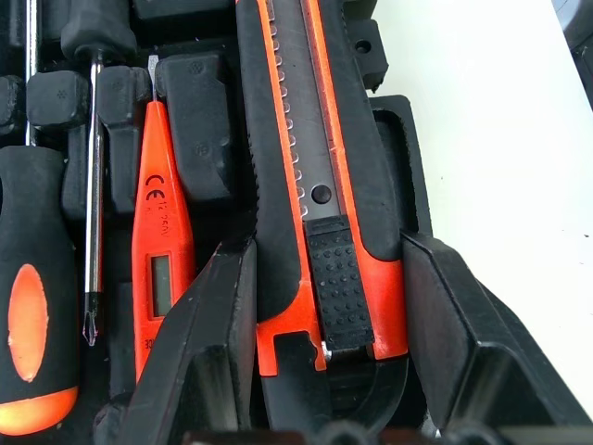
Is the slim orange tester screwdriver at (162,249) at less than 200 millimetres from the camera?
yes
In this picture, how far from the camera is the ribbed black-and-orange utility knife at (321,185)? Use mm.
97
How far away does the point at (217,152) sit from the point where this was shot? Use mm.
113
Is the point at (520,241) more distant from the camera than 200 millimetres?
no
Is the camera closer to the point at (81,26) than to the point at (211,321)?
no
